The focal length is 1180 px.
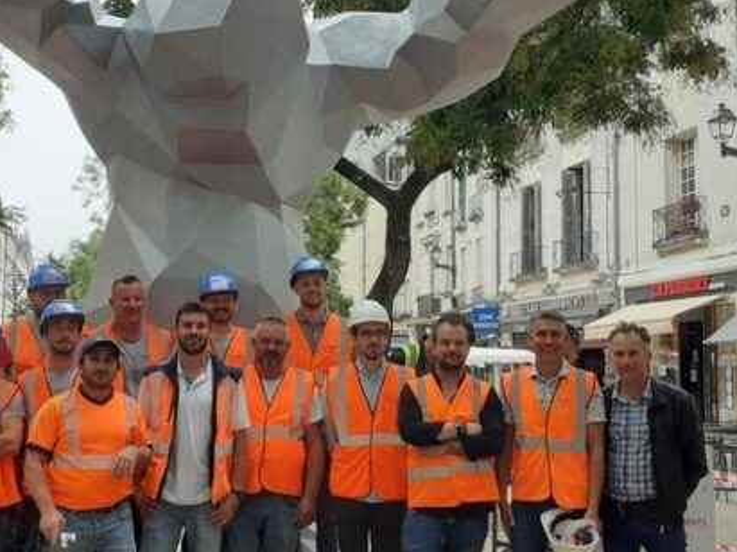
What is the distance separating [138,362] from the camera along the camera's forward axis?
17.8ft

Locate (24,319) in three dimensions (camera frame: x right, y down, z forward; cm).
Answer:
(-171, 22, 576)

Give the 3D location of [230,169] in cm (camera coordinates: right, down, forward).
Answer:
(-68, -53, 579)

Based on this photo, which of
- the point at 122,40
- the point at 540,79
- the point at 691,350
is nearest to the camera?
the point at 122,40

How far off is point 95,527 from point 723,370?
56.2 ft

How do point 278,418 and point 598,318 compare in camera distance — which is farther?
point 598,318

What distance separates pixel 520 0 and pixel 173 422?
244 cm

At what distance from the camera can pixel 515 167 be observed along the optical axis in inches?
431

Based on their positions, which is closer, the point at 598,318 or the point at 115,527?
the point at 115,527

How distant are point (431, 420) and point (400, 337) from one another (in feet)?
67.7

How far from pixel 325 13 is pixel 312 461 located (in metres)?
6.08

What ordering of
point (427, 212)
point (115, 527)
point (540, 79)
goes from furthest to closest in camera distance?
point (427, 212) → point (540, 79) → point (115, 527)

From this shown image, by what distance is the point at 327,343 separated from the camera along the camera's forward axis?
5785 millimetres

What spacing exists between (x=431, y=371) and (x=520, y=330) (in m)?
25.2

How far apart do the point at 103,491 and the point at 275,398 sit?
2.86ft

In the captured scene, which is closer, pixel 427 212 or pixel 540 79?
pixel 540 79

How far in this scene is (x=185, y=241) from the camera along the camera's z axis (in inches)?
227

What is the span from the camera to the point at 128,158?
5827mm

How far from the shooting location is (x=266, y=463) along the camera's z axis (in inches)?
196

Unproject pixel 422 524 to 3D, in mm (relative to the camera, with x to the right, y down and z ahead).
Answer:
(223, 1036, 4935)

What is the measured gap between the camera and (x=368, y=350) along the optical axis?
5157 mm

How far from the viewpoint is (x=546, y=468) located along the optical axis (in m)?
5.00

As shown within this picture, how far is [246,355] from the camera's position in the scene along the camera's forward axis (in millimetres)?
5482
